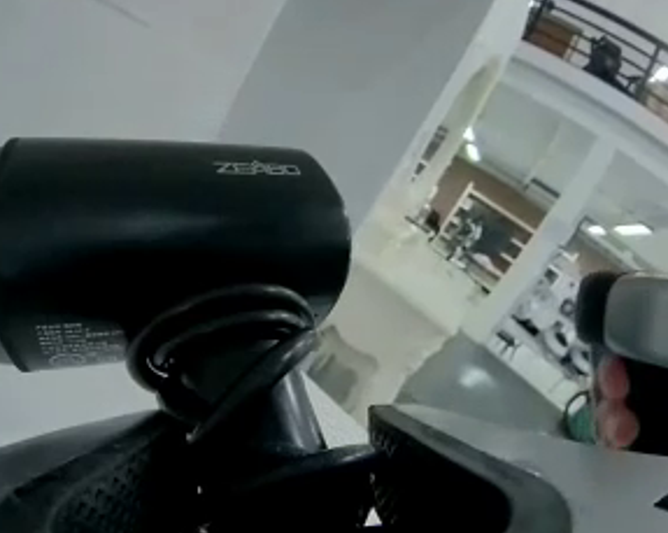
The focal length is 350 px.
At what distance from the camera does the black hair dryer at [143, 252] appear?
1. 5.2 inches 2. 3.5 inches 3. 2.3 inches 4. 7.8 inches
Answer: 2.
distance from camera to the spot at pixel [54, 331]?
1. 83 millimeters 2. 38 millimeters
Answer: 1.
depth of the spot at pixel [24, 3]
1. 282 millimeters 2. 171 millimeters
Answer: 2.
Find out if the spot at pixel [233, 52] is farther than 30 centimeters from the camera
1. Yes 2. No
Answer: 1.
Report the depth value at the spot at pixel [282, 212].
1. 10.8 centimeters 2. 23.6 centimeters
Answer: 1.
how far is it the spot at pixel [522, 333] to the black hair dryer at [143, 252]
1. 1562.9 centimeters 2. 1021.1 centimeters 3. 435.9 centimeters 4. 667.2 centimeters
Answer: 3.
